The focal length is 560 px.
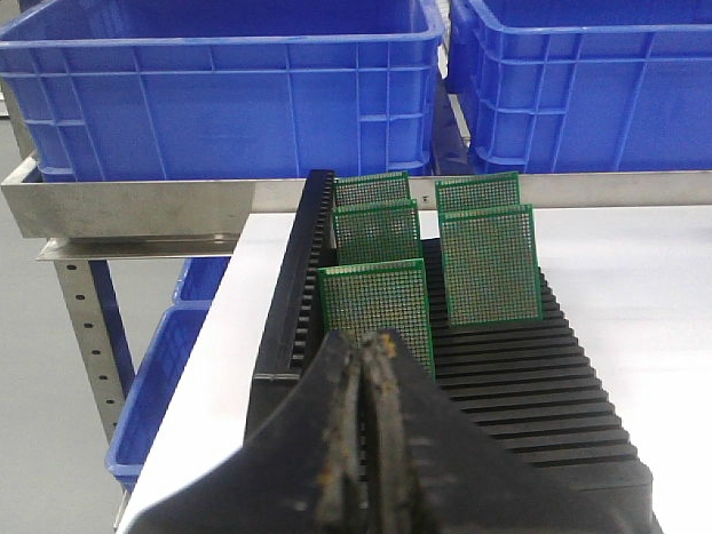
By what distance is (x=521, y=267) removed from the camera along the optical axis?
1.187 feet

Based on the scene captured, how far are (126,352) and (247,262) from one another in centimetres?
49.0

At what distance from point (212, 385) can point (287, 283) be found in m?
0.11

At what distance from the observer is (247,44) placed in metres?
0.50

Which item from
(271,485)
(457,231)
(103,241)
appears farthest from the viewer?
(103,241)

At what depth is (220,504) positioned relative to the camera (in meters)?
0.06

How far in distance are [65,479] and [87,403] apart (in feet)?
0.75

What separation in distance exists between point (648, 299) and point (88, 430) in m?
1.28

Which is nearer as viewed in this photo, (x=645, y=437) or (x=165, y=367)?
(x=645, y=437)

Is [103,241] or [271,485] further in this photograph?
[103,241]

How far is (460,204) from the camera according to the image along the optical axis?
1.337ft

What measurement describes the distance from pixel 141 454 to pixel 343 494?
880 millimetres

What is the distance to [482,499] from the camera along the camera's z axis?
0.06 m

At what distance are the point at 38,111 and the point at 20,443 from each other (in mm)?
1046

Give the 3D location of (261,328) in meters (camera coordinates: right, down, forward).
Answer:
(-0.071, 0.046, 0.424)

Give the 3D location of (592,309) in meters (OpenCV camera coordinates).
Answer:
(0.181, 0.032, 0.434)

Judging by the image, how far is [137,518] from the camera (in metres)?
0.06

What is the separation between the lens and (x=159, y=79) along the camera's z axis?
0.52 meters

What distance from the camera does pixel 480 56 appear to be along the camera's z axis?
561mm

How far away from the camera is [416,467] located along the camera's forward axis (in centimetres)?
7.0

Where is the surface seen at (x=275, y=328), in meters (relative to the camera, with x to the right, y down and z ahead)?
(-0.038, 0.029, 0.266)

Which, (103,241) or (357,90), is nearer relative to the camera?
(357,90)

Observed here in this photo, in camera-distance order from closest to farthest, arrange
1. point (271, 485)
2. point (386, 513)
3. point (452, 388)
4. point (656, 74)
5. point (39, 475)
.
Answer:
point (271, 485)
point (386, 513)
point (452, 388)
point (656, 74)
point (39, 475)
